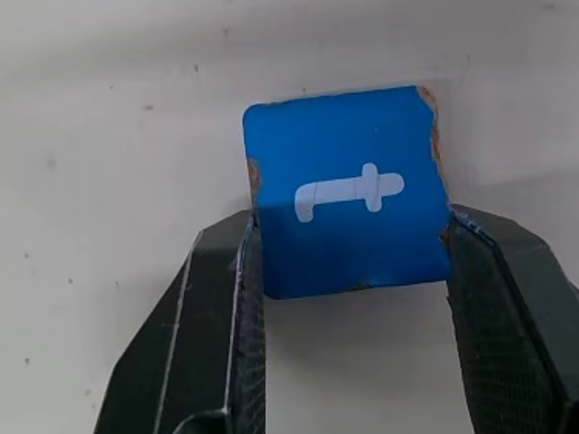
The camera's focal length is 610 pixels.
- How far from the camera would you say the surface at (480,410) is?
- 8.0 centimetres
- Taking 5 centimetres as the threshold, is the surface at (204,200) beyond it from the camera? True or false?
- True
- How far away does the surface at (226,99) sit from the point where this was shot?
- 11.3 centimetres
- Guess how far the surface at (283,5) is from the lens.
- 11.4 centimetres
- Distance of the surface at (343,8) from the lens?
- 11.4 centimetres
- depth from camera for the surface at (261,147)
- 9.7 centimetres
